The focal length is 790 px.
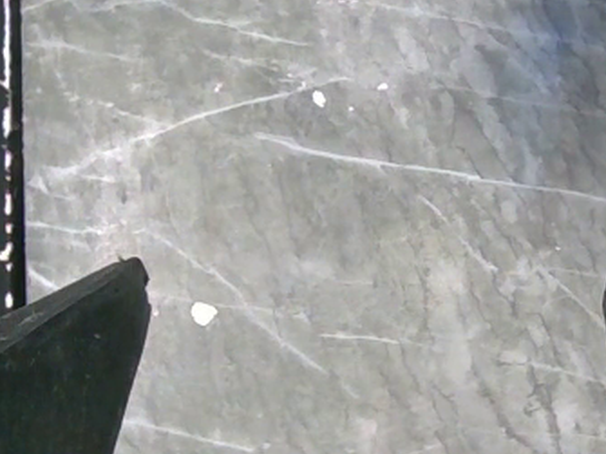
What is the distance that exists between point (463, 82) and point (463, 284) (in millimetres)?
94

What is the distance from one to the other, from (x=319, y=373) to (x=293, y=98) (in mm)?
123

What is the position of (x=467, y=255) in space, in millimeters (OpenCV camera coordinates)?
(69, 12, 323)

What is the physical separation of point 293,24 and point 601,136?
5.93 inches

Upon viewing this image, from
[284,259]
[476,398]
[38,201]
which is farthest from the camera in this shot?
[38,201]

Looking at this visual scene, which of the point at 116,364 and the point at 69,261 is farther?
the point at 69,261

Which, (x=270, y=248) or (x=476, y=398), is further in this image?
(x=270, y=248)

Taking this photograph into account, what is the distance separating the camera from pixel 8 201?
1.177 ft

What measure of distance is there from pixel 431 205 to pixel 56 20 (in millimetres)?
200

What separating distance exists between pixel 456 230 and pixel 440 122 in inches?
2.00

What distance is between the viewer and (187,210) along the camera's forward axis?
346 mm

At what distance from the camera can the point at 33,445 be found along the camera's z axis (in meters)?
0.11

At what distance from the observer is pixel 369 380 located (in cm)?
31.4

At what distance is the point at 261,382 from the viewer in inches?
12.58

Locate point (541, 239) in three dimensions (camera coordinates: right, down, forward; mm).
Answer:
(101, 5, 321)

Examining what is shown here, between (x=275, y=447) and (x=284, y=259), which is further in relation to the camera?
(x=284, y=259)

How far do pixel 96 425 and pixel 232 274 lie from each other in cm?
20.1

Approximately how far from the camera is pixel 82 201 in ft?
1.16

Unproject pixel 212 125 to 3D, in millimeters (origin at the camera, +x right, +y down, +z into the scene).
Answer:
(-39, -46, 357)

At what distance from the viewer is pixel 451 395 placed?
30.8cm

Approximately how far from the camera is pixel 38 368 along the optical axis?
11.4 cm

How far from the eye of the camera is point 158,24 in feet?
1.24

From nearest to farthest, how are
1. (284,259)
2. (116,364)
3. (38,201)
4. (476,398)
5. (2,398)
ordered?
1. (2,398)
2. (116,364)
3. (476,398)
4. (284,259)
5. (38,201)
